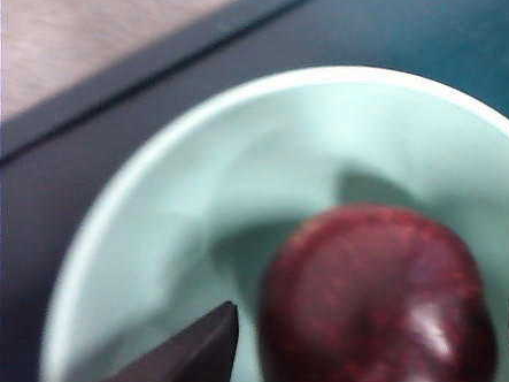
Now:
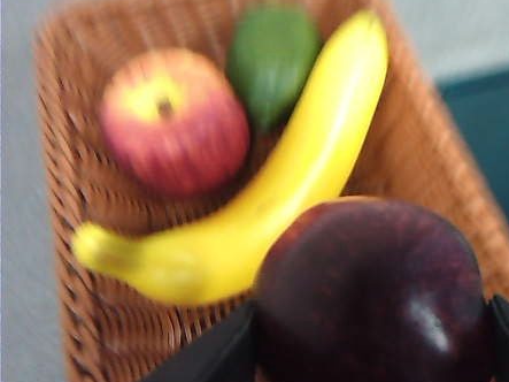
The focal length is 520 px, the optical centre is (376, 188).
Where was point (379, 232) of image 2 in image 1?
moved
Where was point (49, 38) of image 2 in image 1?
out of view
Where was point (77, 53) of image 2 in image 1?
out of view
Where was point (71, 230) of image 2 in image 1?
out of view
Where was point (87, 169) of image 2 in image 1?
out of view
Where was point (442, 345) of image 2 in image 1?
moved
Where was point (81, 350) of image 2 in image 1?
out of view
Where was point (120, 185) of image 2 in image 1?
out of view
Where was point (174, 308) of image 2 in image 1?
out of view
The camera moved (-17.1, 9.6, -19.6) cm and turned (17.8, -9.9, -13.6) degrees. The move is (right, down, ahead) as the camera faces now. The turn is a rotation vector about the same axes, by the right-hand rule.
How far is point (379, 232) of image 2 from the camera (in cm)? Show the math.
Match in image 1: it moved, so can't triangulate
Depth by eye: about 10.8 cm
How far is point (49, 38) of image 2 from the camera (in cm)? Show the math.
Match in image 1: out of view, so can't triangulate
Depth by eye: about 28.6 cm
